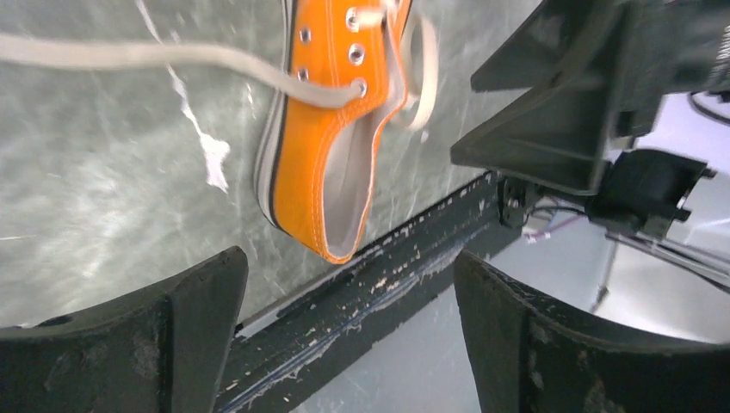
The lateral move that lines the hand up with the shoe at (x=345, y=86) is 0.5 cm left.
